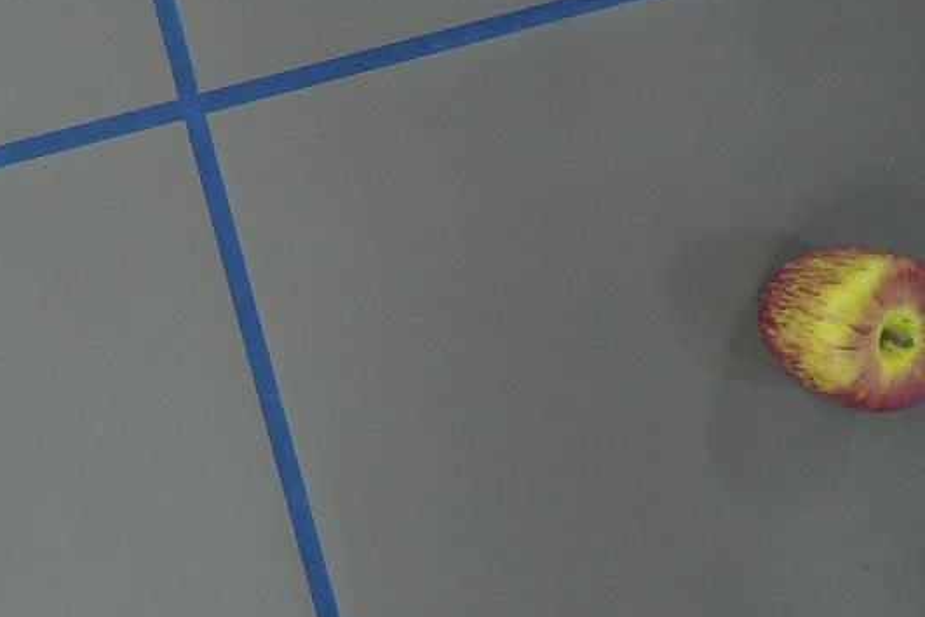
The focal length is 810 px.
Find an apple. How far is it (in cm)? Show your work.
Pixel: (842, 311)
Edges: (842, 248), (842, 405)
Size in pixels = 405 − 248 = 157 px
Real size ≈ 6.6 cm
Depth = focal length × real size / size in pixels = 810 × 6.6 / 157 = 34.1 cm
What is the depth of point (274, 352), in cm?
37.8
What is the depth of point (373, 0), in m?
0.384
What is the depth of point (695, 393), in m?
0.387
